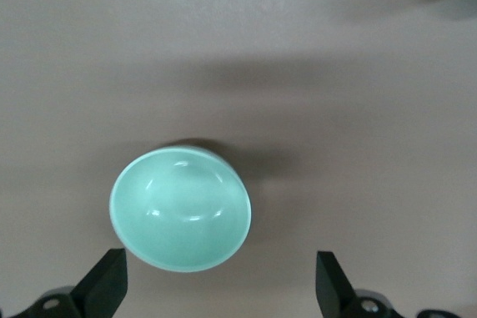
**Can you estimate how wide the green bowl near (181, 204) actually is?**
roughly 5.3 inches

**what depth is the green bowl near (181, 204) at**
Roughly 14.1 inches from the viewpoint.

